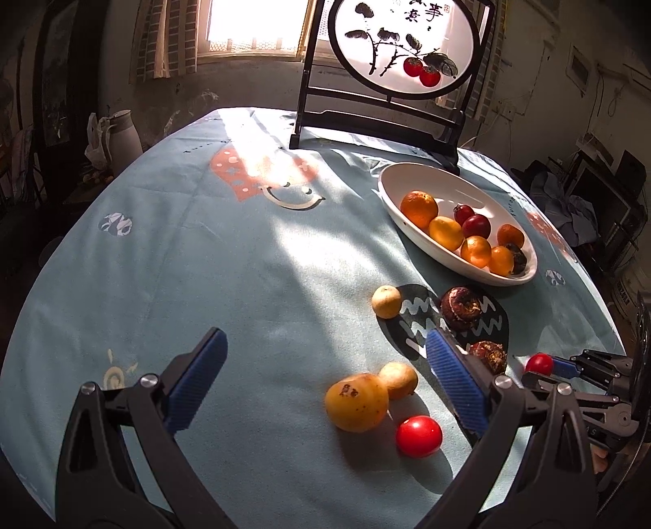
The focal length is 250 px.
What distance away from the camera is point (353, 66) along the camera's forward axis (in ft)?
1.273

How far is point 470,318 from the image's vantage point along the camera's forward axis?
19.3cm

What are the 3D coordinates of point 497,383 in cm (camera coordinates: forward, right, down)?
(6.1, 5.7, 4.2)

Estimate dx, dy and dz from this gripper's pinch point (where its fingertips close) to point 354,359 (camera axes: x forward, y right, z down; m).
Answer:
(0.040, 0.021, 0.039)

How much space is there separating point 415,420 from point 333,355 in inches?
2.95

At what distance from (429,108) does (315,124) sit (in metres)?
0.805

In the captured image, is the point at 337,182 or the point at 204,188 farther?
the point at 337,182

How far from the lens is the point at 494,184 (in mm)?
490

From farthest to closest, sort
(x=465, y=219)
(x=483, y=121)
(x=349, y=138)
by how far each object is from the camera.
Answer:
1. (x=483, y=121)
2. (x=349, y=138)
3. (x=465, y=219)

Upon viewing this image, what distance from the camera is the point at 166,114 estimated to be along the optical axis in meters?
0.868

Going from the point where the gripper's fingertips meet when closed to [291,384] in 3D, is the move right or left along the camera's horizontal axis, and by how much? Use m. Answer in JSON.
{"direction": "left", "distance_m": 0.022}

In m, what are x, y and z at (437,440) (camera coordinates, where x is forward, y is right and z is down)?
(0.114, 0.070, 0.114)

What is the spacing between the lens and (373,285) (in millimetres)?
222

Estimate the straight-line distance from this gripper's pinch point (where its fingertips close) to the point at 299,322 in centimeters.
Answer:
5.9

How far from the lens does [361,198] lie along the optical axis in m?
0.319

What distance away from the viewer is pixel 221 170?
30.1 cm

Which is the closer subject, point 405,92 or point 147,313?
point 147,313

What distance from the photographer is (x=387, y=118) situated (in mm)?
972

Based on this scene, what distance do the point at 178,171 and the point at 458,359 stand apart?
358 millimetres

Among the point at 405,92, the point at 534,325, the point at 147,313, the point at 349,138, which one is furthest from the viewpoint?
the point at 349,138

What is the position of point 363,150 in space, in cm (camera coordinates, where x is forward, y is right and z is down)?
(44.7, 7.3, -20.6)

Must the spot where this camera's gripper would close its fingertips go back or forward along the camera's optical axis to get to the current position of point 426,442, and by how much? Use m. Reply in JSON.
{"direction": "back", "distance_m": 0.018}

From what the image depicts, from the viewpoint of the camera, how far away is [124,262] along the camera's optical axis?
0.587ft

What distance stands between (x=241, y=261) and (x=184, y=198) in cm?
12.2

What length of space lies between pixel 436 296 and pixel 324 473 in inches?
7.16

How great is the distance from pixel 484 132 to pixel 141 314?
1.434 metres
